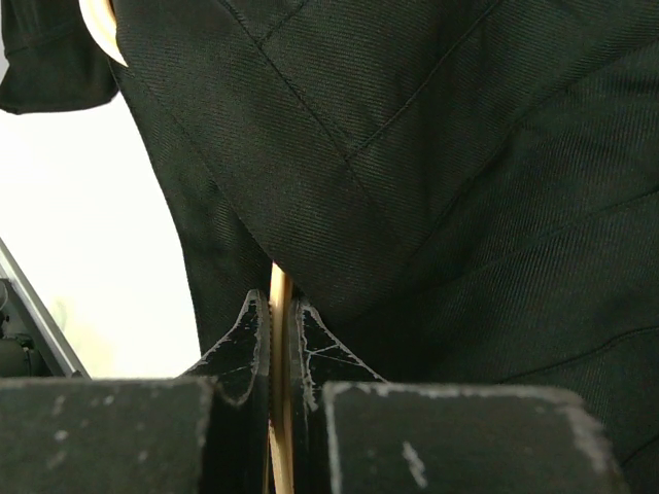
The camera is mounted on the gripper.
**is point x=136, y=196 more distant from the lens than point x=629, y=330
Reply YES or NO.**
YES

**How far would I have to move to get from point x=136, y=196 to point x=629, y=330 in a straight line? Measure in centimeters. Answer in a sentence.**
The distance from point x=136, y=196 to point x=629, y=330 is 32.7 cm.

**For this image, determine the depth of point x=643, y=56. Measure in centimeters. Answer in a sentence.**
Point x=643, y=56 sits 18.7 cm from the camera.

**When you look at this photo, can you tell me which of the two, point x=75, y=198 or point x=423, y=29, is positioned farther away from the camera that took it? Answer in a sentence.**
In this photo, of point x=75, y=198 and point x=423, y=29, the more distant one is point x=75, y=198.

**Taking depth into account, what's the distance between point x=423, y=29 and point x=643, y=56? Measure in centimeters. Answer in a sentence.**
Point x=423, y=29 and point x=643, y=56 are 11.1 cm apart.

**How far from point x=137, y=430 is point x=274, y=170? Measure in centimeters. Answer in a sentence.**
The segment joining point x=274, y=170 and point x=137, y=430 has a length of 9.9 cm.

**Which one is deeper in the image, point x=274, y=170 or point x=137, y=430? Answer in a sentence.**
Of the two, point x=137, y=430 and point x=274, y=170, the farther is point x=274, y=170.

